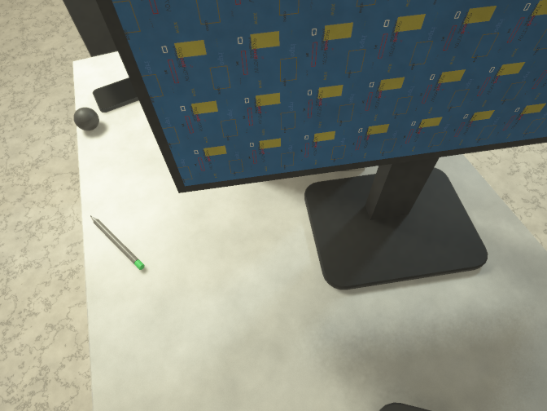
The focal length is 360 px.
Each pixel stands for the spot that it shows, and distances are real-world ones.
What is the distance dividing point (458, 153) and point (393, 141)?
0.088 meters

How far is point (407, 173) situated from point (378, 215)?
9.2cm

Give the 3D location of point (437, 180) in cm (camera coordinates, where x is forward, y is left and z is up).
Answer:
(53.5, -24.5, 3.7)

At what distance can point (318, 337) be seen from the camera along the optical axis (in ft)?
1.398

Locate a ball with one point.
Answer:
[86,118]

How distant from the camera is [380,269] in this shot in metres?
0.460

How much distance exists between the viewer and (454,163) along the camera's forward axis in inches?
22.25

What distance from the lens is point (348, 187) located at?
1.747 feet

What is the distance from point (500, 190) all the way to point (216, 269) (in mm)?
1432

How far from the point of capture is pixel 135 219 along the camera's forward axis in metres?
0.523

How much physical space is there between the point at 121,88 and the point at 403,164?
0.543 m

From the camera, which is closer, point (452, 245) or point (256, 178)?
point (256, 178)

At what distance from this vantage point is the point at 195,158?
1.082 ft

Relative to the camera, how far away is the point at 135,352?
421 millimetres

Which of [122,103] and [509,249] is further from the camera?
[122,103]

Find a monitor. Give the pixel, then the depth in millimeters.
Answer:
(372, 106), 309 millimeters

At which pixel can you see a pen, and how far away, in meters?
(118, 243), 0.492 meters

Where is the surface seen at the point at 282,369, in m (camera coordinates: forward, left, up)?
(0.408, -0.010, -0.187)

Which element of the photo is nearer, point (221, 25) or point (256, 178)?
point (221, 25)

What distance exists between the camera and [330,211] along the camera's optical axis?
511 millimetres
